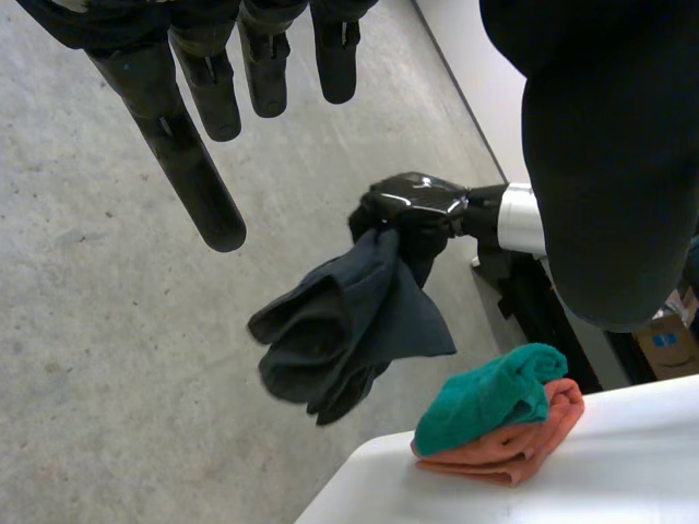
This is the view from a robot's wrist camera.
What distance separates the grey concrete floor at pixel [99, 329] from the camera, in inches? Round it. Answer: 24 in.
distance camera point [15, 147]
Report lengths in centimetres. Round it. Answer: 62 cm.
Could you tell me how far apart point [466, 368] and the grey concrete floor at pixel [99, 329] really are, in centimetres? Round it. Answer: 109 cm.
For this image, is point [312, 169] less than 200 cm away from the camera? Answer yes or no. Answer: Yes.
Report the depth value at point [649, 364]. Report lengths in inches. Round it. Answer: 62 in.
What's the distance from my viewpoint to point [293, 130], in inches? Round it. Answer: 45 in.
